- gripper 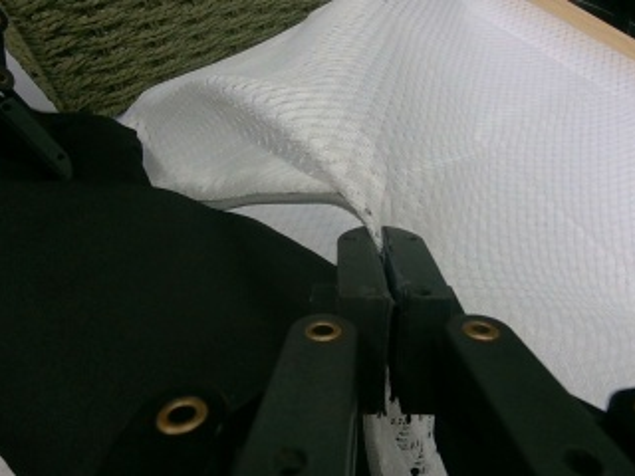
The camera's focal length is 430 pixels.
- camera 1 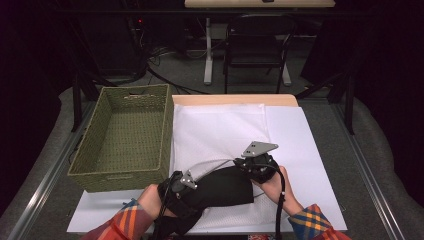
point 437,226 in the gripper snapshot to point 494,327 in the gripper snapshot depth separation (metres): 0.172
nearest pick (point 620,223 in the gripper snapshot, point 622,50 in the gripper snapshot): point 620,223 in the gripper snapshot
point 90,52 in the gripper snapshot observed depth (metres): 0.248
